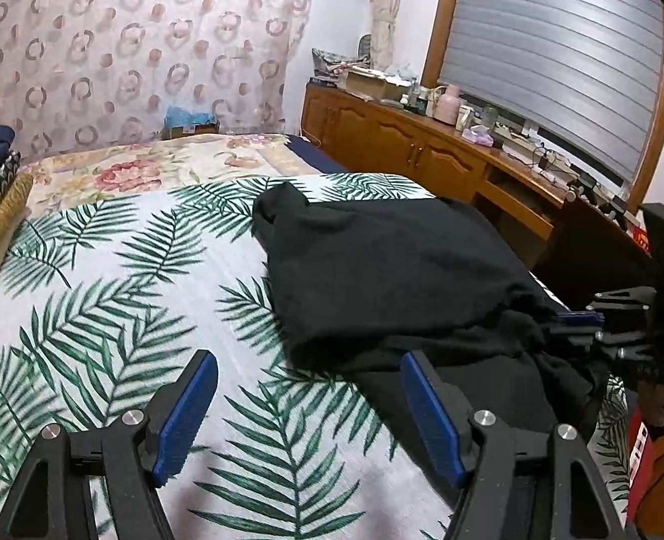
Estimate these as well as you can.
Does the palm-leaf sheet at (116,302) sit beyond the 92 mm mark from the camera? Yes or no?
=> Yes.
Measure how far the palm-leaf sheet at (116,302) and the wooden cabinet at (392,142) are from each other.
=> Around 1667 mm.
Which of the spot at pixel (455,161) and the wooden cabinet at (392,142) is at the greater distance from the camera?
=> The wooden cabinet at (392,142) sits farther back.
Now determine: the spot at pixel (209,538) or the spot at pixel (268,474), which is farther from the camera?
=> The spot at pixel (268,474) is deeper.
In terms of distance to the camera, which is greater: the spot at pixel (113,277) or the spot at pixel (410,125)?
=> Farther: the spot at pixel (410,125)
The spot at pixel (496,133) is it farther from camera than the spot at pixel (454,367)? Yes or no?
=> Yes.
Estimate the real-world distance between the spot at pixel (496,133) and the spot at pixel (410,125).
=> ~508 mm
